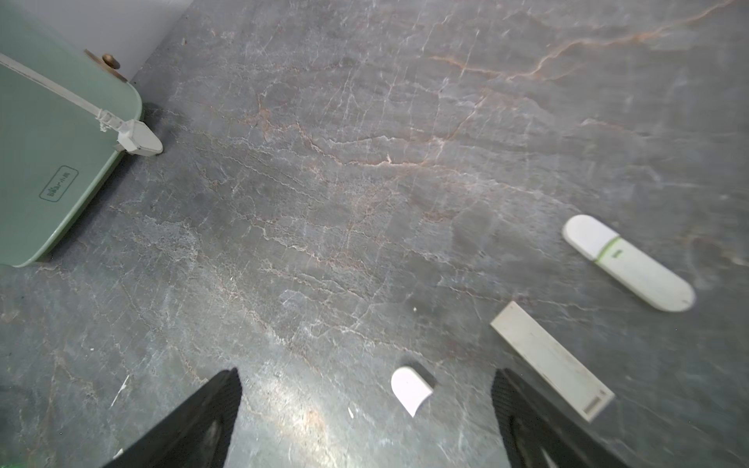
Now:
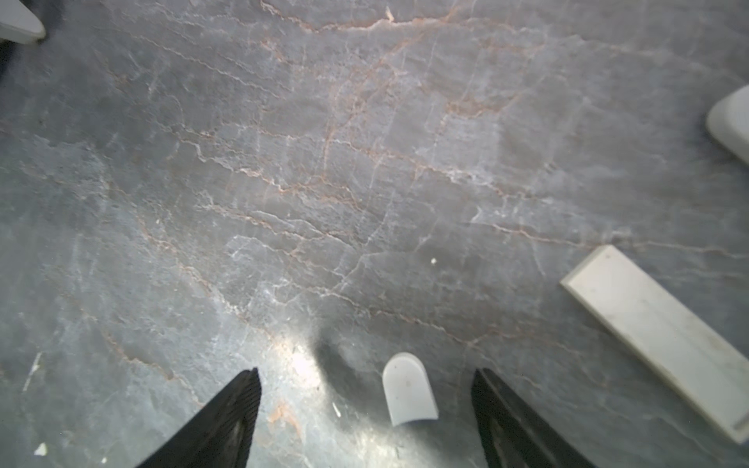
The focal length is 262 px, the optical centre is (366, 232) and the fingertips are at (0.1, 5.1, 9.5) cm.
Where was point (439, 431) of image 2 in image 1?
[419, 426]
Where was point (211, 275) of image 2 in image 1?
[267, 317]
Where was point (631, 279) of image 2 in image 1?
[524, 321]
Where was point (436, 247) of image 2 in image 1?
[416, 300]
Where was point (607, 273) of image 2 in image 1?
[511, 318]
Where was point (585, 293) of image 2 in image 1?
[501, 329]
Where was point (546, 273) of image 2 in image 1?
[481, 318]
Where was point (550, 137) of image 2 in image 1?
[481, 236]
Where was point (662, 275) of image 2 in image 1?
[546, 320]
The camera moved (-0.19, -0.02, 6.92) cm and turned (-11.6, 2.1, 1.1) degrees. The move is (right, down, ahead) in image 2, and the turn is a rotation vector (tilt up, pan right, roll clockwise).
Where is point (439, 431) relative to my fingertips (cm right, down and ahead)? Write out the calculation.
In image 1: (419, 426)
Lens distortion: small
With the camera's turn undone = (419, 426) rotated by (11.6, -2.1, -1.1) degrees = (406, 352)
Shift in y = 352 − 431 = -79 px
Pixels from centre = 352 − 232 = 120 px
Depth = (focal length × move down − pixels from centre × move ahead) / shift = (262 × (-0.02) − 120 × 6.92) / (-79) = (-5.24 − 830.4) / (-79) = -835.64 / (-79) = 10.6 cm
Right of the camera ≈ 2.9 cm
Down from the camera ≈ 7.5 cm
Offset = (right, down, depth) − fingertips = (2.9, 7.5, 10.6) − (0.1, 5.1, 9.5) = (2.8, 2.4, 1.1) cm
Between the fingers? no
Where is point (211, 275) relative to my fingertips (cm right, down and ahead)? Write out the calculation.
In image 1: (267, 317)
Lens distortion: small
With the camera's turn undone = (267, 317) rotated by (11.6, -2.1, -1.1) degrees = (262, 264)
Shift in x = 262 − 211 = 51 px
Pixels from centre = 262 − 366 = -104 px
Depth = (focal length × move right − pixels from centre × move ahead) / shift = (262 × (-0.19) − (-104) × 6.92) / 51 = (-49.78 − (-719.68)) / 51 = 669.9 / 51 = 13.1 cm
Right of the camera ≈ -7.8 cm
Down from the camera ≈ 2.0 cm
Offset = (right, down, depth) − fingertips = (-7.8, 2.0, 13.1) − (0.1, 5.1, 9.5) = (-7.9, -3.1, 3.6) cm
Between the fingers? no
